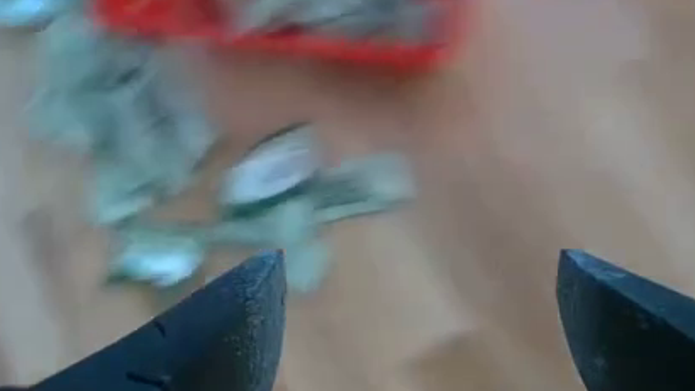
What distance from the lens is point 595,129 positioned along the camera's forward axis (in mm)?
226

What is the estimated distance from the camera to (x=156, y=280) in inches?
11.11

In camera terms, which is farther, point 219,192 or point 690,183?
point 219,192

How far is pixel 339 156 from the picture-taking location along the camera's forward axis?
0.260 meters

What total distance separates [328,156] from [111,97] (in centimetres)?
11.9

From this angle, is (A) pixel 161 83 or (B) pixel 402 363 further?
(A) pixel 161 83

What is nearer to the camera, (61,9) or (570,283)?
(570,283)

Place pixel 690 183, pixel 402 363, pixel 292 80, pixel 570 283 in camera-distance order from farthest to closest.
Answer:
1. pixel 292 80
2. pixel 402 363
3. pixel 690 183
4. pixel 570 283

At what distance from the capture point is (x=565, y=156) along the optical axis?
229 millimetres

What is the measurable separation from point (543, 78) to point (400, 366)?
0.140m

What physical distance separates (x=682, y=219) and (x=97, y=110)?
277 millimetres

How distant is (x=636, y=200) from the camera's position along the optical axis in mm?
219

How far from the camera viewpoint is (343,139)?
26.0 cm

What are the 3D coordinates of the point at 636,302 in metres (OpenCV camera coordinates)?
(0.042, 0.016, 0.079)

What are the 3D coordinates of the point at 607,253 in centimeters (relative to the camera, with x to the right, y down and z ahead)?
(10.6, 2.3, 22.0)

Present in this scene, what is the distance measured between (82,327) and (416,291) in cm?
18.0

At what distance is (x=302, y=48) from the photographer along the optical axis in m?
0.257

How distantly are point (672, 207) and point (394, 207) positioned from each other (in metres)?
0.115

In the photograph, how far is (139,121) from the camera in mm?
284

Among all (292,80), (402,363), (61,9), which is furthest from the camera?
(61,9)

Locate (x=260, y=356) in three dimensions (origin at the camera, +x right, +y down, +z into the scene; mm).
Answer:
(-14, 26, 91)

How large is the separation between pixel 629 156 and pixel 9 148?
32.8 cm

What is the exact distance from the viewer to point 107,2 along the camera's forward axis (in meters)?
0.236
